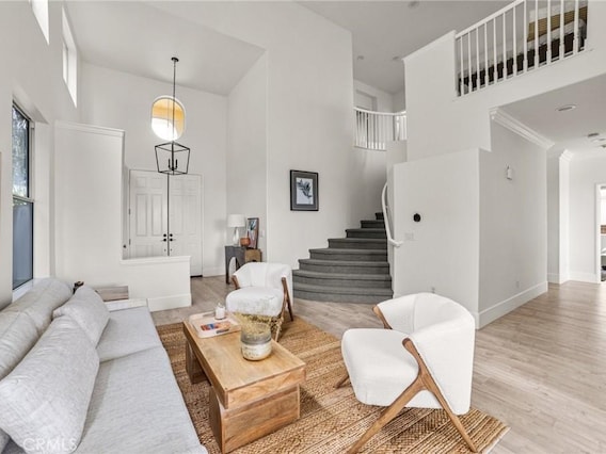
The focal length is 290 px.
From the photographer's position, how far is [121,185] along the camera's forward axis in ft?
13.1

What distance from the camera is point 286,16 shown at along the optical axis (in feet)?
18.5

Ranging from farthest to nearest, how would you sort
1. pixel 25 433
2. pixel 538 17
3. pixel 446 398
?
pixel 538 17 → pixel 446 398 → pixel 25 433

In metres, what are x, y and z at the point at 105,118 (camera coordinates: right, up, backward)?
(-3.97, 2.17, -5.78)

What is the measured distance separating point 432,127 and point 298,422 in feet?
13.3

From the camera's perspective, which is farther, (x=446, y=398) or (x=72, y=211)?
(x=72, y=211)

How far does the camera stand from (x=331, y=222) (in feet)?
20.2

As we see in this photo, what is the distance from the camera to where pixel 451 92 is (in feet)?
13.2

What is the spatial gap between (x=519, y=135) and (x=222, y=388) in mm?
4991

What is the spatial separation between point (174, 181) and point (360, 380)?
6.17 m

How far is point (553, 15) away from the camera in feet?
10.9

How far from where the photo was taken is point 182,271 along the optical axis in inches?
175

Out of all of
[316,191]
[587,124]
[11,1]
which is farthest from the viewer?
[316,191]

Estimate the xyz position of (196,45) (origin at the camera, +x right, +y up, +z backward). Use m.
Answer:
(-1.92, 3.28, -5.23)

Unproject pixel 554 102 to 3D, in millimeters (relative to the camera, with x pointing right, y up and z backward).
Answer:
(2901, 1439, -3420)

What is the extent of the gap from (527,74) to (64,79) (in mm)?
5935

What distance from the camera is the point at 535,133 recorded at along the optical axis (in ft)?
14.6

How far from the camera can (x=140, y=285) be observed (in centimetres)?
413

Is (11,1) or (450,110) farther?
(450,110)

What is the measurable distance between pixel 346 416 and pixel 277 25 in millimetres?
6284

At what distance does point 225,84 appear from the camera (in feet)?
21.7

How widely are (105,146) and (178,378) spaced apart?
3263 millimetres

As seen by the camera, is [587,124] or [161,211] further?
[161,211]
